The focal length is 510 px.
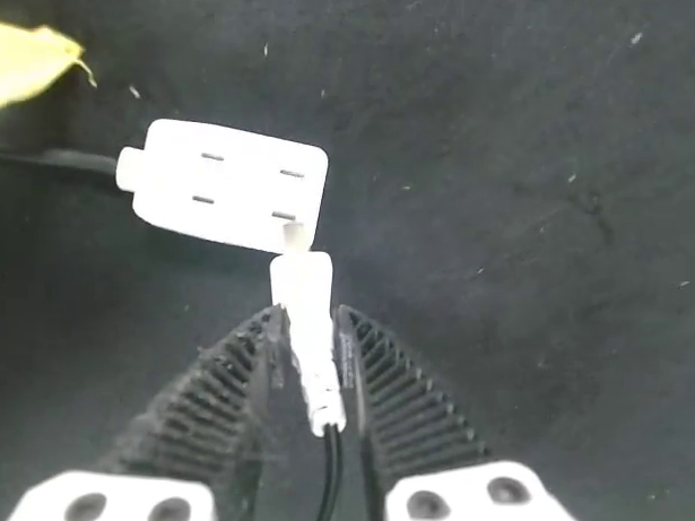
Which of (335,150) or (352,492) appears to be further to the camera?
(352,492)

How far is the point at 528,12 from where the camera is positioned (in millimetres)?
157

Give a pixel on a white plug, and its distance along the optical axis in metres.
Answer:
[302, 289], 0.128 metres

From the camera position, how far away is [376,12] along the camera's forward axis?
6.01 inches

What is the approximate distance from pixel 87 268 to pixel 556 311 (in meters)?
0.155

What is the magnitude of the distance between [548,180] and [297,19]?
0.308 ft

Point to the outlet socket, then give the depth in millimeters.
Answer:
[226,196], 139 millimeters

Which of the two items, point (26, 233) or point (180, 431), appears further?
point (26, 233)

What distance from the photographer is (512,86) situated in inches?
6.35

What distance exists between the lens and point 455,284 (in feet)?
0.567

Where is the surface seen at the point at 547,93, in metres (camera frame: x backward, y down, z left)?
(-0.163, -0.053, -0.063)

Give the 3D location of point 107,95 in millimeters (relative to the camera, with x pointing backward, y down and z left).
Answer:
(-150, -48, 70)

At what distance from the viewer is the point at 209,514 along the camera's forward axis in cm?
7.2

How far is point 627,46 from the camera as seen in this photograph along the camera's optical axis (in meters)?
0.163

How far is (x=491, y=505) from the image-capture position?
7.4 cm

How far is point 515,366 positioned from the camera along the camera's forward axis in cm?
18.1

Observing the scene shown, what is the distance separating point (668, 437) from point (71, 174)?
22.7 centimetres

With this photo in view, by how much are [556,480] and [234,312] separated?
0.134 m

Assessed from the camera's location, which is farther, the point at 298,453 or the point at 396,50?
the point at 298,453
